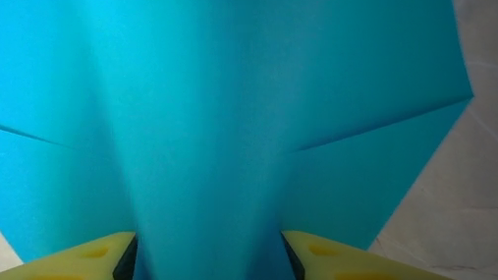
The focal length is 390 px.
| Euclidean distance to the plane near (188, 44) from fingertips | 5.1 cm |
